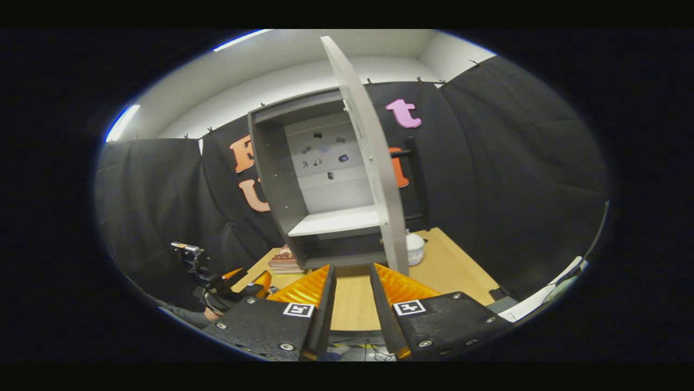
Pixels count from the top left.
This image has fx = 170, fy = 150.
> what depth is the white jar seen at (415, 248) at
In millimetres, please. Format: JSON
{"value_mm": 547}
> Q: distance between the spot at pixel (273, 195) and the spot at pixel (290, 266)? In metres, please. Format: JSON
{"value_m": 0.417}
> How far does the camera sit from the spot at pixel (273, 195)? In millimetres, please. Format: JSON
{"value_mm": 571}
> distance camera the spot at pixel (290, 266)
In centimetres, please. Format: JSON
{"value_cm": 73.5}
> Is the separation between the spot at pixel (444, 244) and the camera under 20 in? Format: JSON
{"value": false}
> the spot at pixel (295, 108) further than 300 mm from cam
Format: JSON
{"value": true}
